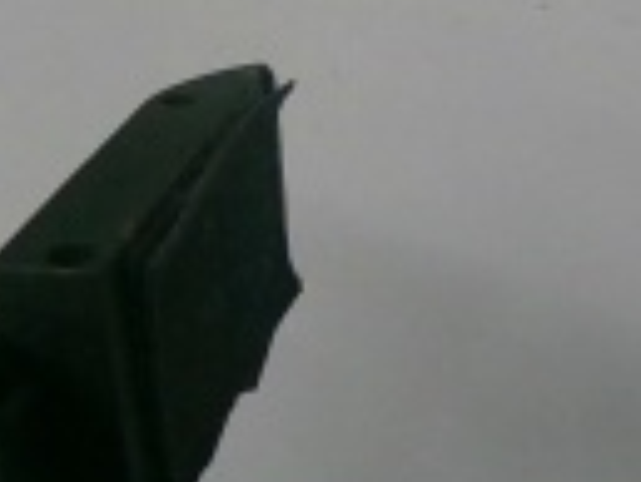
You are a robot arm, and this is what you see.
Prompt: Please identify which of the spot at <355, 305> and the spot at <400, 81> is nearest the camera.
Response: The spot at <355, 305>.

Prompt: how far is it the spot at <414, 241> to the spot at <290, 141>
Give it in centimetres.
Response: 2.9 centimetres.

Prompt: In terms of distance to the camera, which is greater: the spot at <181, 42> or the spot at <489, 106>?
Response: The spot at <181, 42>.

